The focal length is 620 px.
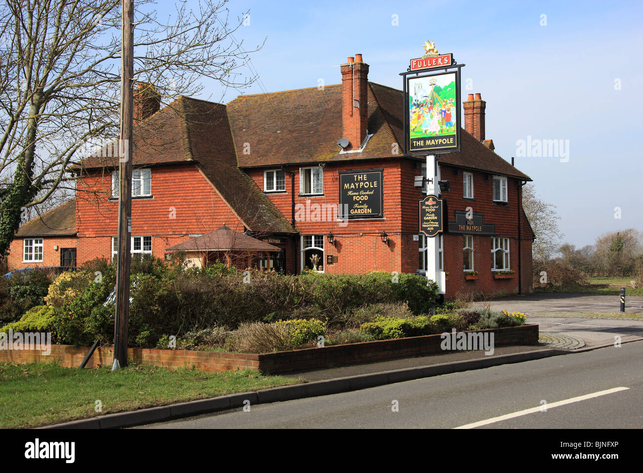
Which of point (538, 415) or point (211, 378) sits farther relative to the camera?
point (211, 378)

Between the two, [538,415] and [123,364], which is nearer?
[538,415]

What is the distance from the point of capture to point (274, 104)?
34.5 metres

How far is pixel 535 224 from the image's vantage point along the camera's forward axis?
5353 centimetres

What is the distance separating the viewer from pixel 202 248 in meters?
20.4

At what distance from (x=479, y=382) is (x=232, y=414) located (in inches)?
180

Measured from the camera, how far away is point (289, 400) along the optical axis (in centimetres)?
973

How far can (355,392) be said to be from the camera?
411 inches

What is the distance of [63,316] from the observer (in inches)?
481

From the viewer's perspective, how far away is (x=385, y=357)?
12727 mm

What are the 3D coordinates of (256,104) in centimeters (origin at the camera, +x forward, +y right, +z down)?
(3503, -367, -746)

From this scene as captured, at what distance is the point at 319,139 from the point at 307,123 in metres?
2.01

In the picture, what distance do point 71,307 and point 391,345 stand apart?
647 cm

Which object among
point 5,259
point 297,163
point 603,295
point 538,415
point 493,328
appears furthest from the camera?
point 603,295

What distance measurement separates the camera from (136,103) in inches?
637

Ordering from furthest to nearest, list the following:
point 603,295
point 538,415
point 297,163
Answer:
point 603,295 → point 297,163 → point 538,415

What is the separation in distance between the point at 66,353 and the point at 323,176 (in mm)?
18498

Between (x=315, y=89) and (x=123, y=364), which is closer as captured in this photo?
(x=123, y=364)

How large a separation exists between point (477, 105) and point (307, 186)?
46.8 feet

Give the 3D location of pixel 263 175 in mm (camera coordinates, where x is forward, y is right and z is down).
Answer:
(30922, -2891, -3014)

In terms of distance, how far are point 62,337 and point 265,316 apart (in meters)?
4.14

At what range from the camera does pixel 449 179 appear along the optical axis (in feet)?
99.5

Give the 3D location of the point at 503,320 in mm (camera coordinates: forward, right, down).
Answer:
(16000, 4679, 2171)
